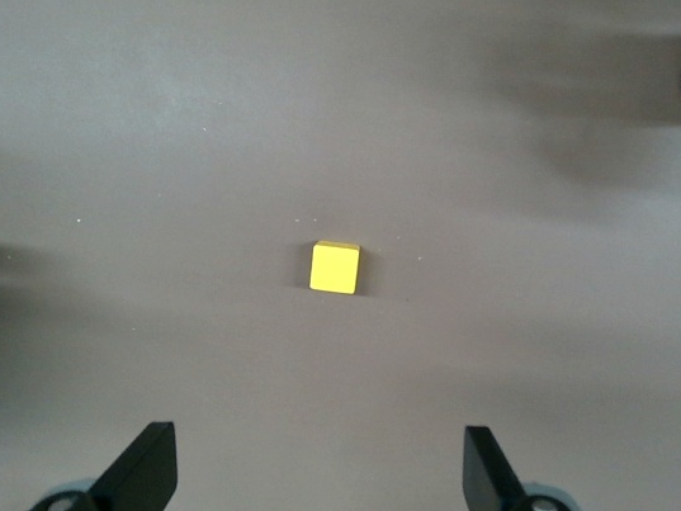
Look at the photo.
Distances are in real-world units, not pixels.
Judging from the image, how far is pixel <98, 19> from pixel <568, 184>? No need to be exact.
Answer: 23 inches
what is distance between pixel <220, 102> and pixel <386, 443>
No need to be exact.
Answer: 18 inches
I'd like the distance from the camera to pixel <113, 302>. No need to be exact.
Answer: 24 inches
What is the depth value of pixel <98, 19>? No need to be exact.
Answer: 22 inches
